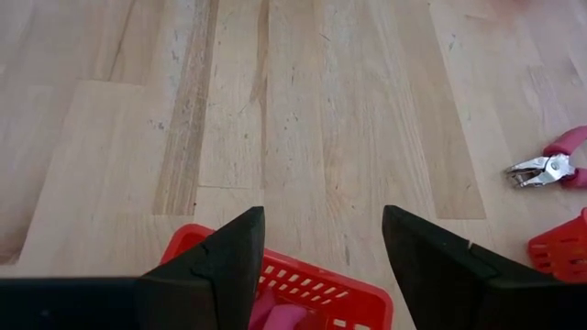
Give the along-axis distance from the fingertip plane to the red basket seen at (347,303). 1.1 inches.
if the hand moves 9.9 inches straight ahead, does it still fall short of the pink-handled pliers seen at (545,170)
Yes or no? No.
Sighting down the gripper, is the red basket seen at (347,303) within 1 inch of that line? Yes or no? No.
Is the gripper to the left of the pink-handled pliers seen at (545,170) in the image? Yes or no? Yes.
